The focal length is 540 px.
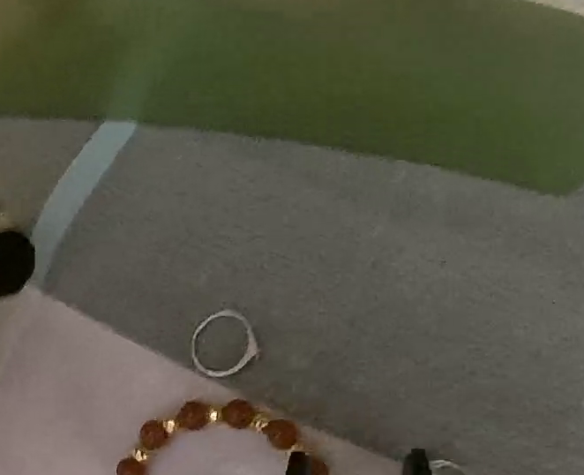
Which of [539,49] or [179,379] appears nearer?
[539,49]

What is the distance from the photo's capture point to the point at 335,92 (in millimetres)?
145

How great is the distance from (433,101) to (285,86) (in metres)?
0.041

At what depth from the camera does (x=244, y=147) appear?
17.5cm

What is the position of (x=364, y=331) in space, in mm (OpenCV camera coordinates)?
(20, 25, 144)

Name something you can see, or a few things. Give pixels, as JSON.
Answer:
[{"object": "brown-and-gold beaded bracelet", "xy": [156, 471]}]

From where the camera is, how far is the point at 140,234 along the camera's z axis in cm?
16.7

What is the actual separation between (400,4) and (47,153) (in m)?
0.138

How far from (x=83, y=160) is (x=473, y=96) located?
0.130 m

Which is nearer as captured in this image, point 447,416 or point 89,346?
point 447,416

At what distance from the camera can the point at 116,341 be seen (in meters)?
0.153

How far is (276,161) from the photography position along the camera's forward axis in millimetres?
171

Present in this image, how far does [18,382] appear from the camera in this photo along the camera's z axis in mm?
151

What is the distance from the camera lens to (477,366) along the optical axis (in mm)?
136

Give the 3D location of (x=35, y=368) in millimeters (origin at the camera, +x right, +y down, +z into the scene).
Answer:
(-81, 37, 152)

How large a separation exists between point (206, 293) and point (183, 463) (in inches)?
1.90

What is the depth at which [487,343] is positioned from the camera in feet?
0.454

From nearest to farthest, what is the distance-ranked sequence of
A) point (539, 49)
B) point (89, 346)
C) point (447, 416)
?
point (539, 49) → point (447, 416) → point (89, 346)
